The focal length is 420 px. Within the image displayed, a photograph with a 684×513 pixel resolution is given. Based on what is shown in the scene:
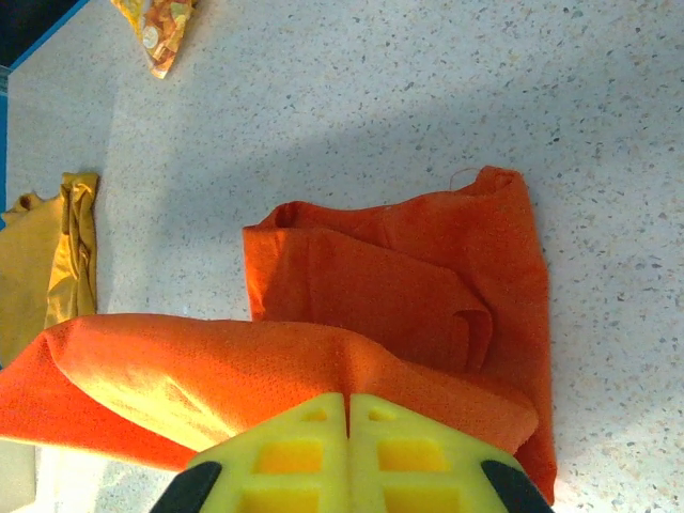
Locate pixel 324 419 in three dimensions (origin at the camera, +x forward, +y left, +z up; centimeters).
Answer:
(7.9, 0.4, -3.0)

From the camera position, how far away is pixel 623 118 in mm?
213

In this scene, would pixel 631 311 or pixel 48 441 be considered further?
pixel 631 311

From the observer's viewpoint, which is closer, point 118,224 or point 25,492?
point 118,224

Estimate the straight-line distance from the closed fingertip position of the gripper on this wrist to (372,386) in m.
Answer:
0.022

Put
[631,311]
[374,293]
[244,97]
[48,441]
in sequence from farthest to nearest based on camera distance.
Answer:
[244,97]
[374,293]
[631,311]
[48,441]

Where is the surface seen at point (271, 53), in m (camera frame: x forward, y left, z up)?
(0.355, 0.061, 0.177)

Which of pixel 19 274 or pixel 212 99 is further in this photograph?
pixel 19 274

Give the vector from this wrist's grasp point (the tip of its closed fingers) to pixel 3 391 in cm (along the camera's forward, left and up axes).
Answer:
(7.1, 13.6, -1.7)

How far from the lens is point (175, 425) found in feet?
0.472

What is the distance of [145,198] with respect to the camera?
0.448 metres

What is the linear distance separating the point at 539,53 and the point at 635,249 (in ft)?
0.398

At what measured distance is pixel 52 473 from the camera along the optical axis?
21.00 inches

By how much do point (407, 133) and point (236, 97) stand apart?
0.591 feet

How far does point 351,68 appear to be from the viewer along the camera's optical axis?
308mm

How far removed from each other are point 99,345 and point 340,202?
19.2cm

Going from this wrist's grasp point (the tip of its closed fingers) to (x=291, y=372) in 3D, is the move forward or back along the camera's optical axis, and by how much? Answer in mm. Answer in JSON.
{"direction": "forward", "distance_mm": 25}

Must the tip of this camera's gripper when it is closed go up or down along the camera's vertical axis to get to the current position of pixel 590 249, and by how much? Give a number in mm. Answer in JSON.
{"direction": "up", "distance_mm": 41}

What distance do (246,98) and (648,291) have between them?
32.9 centimetres

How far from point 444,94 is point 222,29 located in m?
0.246

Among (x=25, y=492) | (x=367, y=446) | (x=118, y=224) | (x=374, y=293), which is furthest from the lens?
(x=25, y=492)

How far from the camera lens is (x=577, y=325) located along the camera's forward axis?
0.719 ft

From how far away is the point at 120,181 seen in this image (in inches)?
18.87

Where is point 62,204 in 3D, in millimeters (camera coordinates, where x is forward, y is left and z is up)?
(500, 339, 68)

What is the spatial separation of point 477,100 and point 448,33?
52 mm

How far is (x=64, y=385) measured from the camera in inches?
6.55

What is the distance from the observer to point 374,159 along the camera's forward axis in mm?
294
